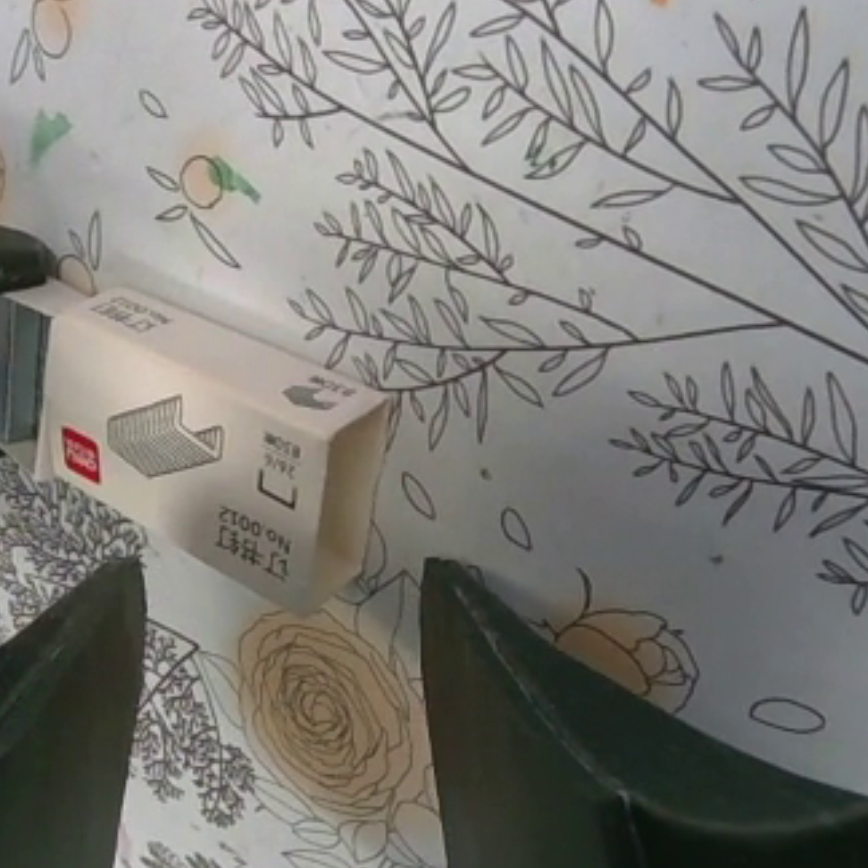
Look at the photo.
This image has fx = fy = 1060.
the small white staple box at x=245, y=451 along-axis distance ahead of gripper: 1.3 cm
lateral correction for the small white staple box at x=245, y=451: 0.5 cm to the left
